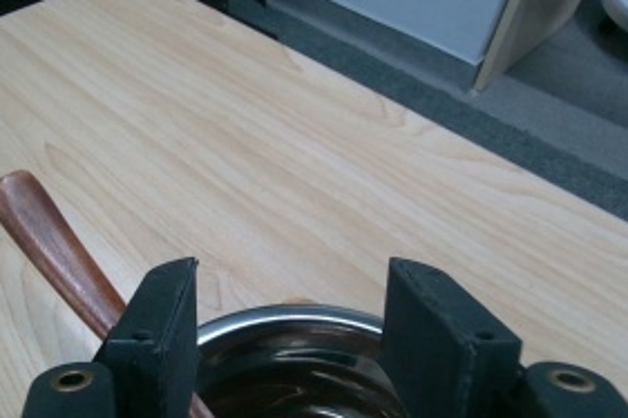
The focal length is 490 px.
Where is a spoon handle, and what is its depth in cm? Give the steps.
Pixel: (56, 240)
Opposite edges: (38, 267), (78, 237)
Apparent span = √((78 − 38)² + (267 − 237)²) = 50 px
Real span ≈ 1.3 cm
Distance from the camera = focal length × real span ÷ apparent span = 490 × 1.3 ÷ 50 = 12.7 cm
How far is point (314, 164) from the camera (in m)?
0.28
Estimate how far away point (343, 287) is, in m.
0.23
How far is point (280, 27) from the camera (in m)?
1.53
